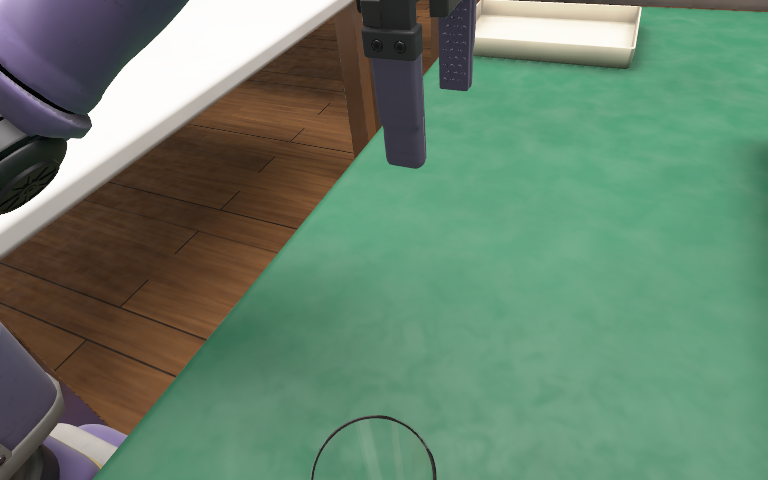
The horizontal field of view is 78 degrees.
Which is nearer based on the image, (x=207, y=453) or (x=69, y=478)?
(x=207, y=453)

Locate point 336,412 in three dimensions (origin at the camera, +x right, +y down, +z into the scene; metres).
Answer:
(-0.038, 0.137, 0.379)

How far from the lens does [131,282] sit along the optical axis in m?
1.621

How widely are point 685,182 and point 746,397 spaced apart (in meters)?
0.276

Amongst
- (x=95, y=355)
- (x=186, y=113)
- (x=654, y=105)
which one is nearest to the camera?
(x=654, y=105)

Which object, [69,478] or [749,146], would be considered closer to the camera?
[69,478]

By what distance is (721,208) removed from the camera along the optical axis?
1.685 ft

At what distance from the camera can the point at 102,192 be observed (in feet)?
6.681

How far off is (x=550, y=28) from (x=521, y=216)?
56.4 cm

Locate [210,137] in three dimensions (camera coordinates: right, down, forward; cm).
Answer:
(-84.0, -49.6, 230.7)

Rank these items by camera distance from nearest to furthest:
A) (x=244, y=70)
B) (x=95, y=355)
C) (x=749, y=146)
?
(x=749, y=146), (x=244, y=70), (x=95, y=355)

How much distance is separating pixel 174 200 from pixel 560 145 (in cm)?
171.4

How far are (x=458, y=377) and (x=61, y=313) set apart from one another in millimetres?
1600

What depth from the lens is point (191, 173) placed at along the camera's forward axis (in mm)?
2087

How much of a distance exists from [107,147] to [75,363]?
927 millimetres

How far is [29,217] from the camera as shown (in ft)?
2.206

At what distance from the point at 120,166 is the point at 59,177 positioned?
94 mm

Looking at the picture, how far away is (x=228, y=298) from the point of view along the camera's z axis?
5.020 ft

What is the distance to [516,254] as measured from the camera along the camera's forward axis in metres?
0.489

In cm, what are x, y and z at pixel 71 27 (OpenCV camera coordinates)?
(-19.4, -13.2, 29.6)

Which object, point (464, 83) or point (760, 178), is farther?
point (760, 178)

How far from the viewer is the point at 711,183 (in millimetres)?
545

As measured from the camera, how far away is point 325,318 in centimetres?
44.9
